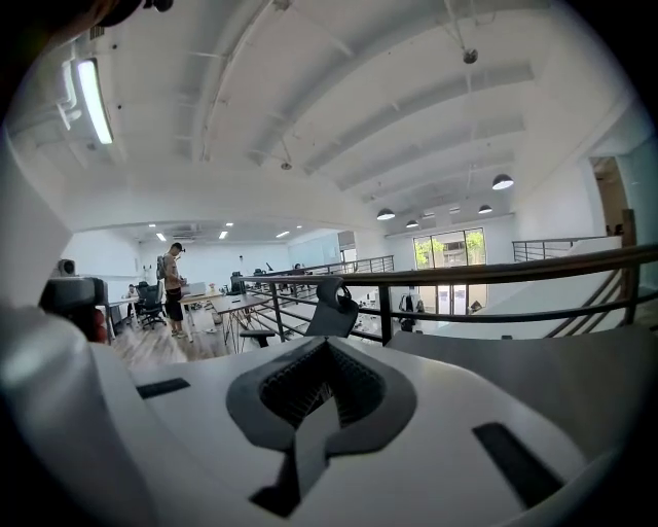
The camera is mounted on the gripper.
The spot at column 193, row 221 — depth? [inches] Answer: about 92.0 inches
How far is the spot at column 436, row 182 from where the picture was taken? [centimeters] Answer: about 432.4 centimeters
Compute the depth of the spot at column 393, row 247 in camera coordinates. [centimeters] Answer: about 655.1 centimeters
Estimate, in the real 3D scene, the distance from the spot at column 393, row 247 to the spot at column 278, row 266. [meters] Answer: about 5.104 meters
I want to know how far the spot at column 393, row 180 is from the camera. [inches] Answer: about 180.7 inches
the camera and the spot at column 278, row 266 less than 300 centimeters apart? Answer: no
